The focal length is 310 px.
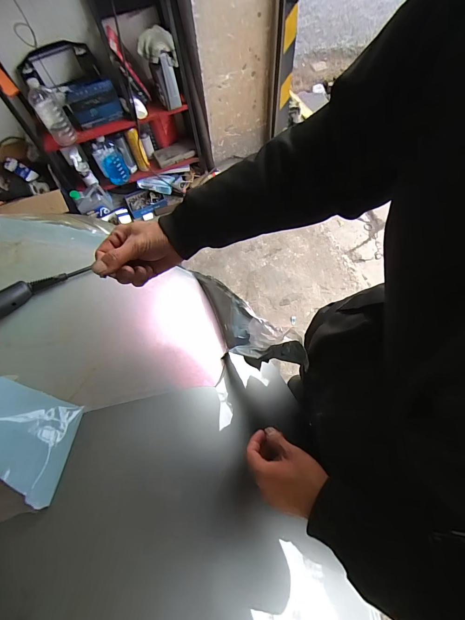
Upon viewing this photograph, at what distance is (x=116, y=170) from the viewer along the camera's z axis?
1.580 m

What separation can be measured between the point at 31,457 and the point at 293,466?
0.319 m

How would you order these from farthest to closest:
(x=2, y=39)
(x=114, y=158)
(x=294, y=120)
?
(x=294, y=120) → (x=114, y=158) → (x=2, y=39)

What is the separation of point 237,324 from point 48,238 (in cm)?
41.4

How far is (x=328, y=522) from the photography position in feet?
1.120

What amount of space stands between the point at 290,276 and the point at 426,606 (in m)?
1.386

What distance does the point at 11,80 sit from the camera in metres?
1.136

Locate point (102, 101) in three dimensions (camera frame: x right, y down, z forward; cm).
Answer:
(-53.2, -85.8, 127.5)

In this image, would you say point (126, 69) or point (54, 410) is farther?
point (126, 69)

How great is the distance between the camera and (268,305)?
4.928 feet

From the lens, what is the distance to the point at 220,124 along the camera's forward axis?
1.554m

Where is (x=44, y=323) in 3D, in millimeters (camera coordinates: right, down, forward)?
(-304, 22, 501)

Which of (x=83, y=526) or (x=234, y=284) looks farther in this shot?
(x=234, y=284)

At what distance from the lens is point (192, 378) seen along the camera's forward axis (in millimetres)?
507

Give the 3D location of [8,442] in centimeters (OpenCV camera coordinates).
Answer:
(-27.1, 16.0, 37.6)

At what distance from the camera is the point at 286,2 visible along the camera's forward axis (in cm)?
111.6

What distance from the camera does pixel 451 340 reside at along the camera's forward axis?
33.4cm

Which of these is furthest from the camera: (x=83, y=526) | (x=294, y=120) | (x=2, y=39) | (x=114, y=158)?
(x=294, y=120)

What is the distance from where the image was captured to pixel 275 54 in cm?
133.8

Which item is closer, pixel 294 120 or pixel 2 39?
pixel 2 39

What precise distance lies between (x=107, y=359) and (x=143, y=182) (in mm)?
1420

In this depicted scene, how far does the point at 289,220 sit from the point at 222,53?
123.2 cm

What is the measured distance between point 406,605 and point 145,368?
0.403 meters
